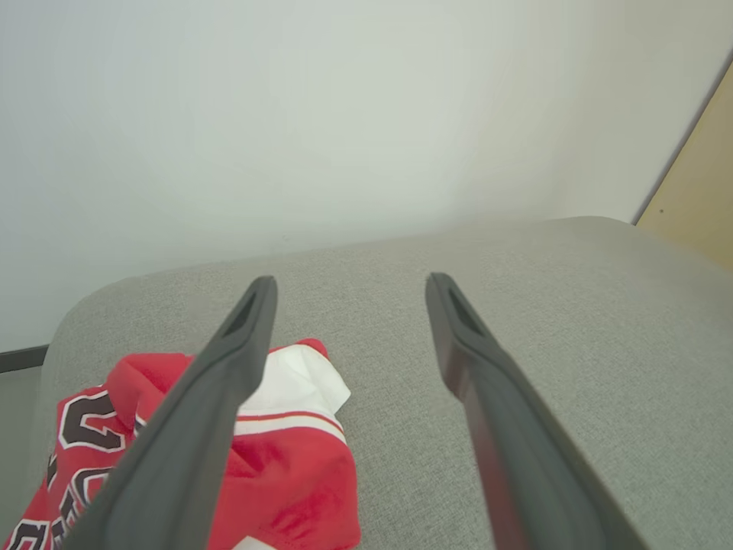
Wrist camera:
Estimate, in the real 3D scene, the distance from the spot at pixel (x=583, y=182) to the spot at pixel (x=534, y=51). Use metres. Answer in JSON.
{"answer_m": 0.43}

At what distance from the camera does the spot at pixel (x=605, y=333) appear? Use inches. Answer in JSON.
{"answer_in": 18}

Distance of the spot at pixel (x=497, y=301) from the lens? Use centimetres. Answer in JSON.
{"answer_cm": 47}

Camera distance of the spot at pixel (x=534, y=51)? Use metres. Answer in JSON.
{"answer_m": 0.76}

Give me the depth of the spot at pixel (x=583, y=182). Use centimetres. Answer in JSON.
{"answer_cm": 106}

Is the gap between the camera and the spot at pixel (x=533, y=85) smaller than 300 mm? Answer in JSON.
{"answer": false}

